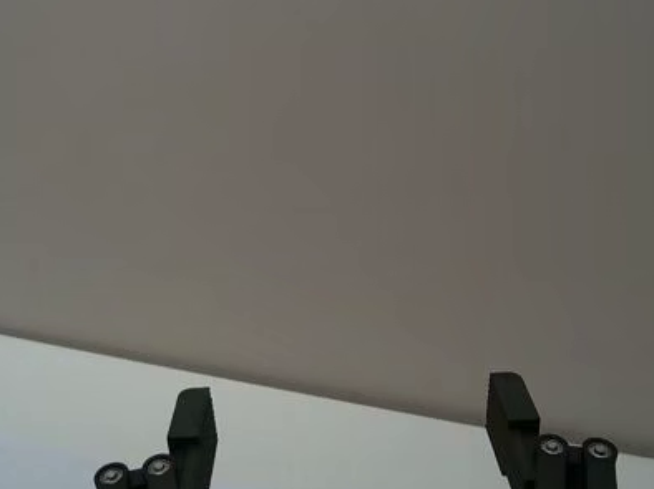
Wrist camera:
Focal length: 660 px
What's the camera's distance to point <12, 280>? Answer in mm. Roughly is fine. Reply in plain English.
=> 508 mm from the camera.
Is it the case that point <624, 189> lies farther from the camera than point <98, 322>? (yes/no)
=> no
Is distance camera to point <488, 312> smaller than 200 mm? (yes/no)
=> no
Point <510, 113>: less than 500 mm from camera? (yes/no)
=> yes
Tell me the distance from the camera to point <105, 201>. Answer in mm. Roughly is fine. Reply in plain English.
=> Roughly 452 mm from the viewpoint.
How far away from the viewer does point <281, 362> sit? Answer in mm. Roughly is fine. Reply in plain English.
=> That's 475 mm.
